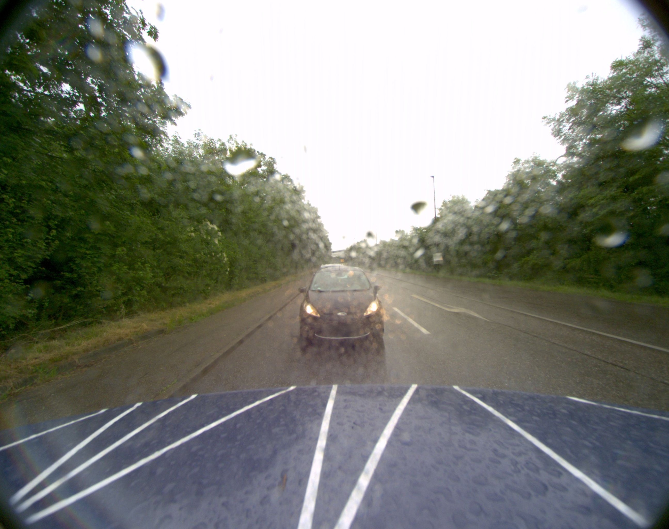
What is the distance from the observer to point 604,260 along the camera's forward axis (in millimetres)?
9799

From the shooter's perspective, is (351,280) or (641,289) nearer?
(351,280)

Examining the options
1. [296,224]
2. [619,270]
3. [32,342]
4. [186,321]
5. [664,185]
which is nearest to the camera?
[32,342]

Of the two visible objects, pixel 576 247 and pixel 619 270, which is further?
pixel 576 247

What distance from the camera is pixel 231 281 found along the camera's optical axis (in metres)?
12.1

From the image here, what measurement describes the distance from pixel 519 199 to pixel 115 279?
20245mm

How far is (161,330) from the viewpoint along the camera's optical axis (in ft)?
19.8

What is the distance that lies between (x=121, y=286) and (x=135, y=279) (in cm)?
30

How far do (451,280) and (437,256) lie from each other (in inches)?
224

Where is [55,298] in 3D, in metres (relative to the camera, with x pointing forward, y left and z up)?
(5.04, 6.00, -0.67)

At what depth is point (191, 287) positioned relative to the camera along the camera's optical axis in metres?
8.50

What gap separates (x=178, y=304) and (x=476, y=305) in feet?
33.2

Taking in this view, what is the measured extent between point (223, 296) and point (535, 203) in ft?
58.4

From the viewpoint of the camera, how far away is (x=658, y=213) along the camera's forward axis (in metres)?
8.00

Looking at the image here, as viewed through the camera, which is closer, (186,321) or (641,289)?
(186,321)

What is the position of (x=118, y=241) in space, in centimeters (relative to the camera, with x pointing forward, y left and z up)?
(583, 539, 64)

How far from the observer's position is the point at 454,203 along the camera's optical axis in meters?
19.9

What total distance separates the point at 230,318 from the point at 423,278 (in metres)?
16.8

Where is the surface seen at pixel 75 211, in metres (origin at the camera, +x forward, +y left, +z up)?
(5.14, 5.70, 1.22)

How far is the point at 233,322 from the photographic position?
699cm

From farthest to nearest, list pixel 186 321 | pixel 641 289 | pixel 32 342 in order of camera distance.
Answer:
pixel 641 289
pixel 186 321
pixel 32 342

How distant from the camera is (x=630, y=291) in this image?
8468 millimetres

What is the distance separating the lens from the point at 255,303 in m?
10.3
